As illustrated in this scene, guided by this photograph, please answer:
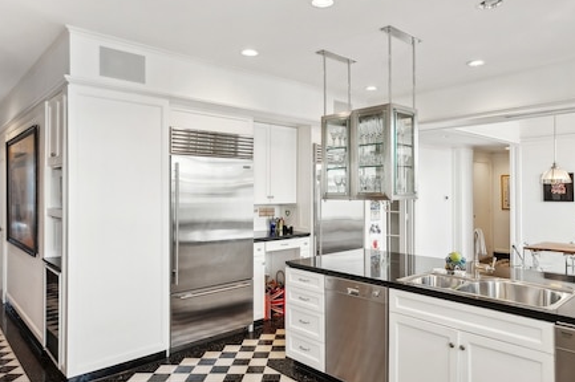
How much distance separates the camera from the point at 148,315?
375 cm

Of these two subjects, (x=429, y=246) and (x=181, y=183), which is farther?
(x=429, y=246)

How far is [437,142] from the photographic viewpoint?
7.24 m

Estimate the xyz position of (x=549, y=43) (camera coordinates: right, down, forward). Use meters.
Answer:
(2.14, -1.21, 3.26)

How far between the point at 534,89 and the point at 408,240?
3.44 metres

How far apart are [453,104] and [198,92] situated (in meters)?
2.78

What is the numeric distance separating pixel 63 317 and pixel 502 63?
440 centimetres

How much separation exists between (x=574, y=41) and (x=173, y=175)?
11.9 ft

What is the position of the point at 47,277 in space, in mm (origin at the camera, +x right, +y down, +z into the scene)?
(-2154, 788, 3902)

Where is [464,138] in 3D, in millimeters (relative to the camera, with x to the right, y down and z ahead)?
(2976, -879, 6785)

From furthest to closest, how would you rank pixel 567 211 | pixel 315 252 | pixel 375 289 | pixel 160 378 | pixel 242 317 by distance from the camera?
pixel 567 211 > pixel 315 252 > pixel 242 317 > pixel 160 378 > pixel 375 289

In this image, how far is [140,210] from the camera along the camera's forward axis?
3707 mm

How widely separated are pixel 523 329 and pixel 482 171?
27.3 feet

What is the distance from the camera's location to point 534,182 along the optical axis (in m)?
7.25

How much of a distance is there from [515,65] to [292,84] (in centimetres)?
231

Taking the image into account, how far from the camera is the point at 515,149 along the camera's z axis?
7.37 metres

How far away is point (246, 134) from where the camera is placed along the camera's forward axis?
15.0 feet

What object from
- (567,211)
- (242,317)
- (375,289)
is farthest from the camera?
(567,211)

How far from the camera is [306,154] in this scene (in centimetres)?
528

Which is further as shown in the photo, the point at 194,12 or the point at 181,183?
the point at 181,183

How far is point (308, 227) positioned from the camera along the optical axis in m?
5.26

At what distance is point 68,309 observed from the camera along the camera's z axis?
3322 mm

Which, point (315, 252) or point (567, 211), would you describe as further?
point (567, 211)
